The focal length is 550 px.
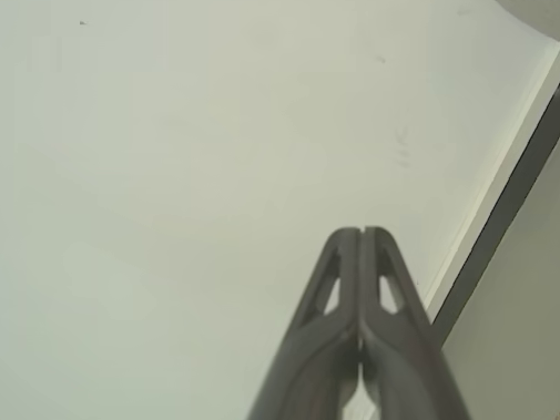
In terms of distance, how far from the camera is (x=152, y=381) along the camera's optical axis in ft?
2.828

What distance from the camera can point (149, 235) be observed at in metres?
0.732

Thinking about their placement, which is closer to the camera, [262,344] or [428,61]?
[428,61]

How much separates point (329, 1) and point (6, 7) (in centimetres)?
32.3

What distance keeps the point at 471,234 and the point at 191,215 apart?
388 millimetres

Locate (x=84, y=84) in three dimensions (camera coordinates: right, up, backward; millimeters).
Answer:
(-207, 135, -633)

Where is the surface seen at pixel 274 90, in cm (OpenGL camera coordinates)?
(-0.5, 14.0, -64.3)

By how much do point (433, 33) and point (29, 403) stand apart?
2.560 feet

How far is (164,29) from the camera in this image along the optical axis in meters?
0.606

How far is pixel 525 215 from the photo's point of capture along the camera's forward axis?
2.379 ft

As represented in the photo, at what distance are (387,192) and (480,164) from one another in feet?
0.438

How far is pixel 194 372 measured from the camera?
85.9cm

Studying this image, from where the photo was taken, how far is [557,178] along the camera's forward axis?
67.6 centimetres

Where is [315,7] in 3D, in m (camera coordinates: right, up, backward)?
(0.040, 0.222, -0.597)

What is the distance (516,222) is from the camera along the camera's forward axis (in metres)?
0.742

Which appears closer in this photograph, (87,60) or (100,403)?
(87,60)

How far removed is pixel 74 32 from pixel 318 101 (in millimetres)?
264

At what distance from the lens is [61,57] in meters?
0.616

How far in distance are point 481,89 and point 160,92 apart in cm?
38.2

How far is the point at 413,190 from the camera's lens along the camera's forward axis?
71.6 cm

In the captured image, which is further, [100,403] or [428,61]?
[100,403]
